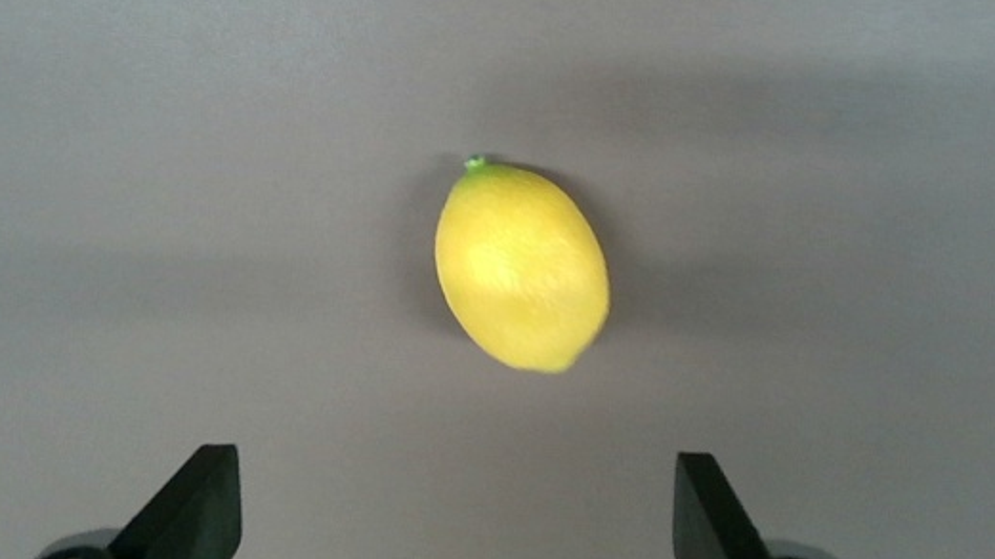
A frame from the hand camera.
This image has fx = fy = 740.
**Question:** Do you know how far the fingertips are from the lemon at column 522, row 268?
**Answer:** Around 5.1 in, I'd say.

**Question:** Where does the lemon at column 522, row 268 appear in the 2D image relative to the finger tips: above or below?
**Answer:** The lemon at column 522, row 268 appears above the finger tips in the 2D image.

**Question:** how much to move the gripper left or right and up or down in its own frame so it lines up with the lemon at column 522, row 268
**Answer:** Move 0.7 in right and 1.1 in up.

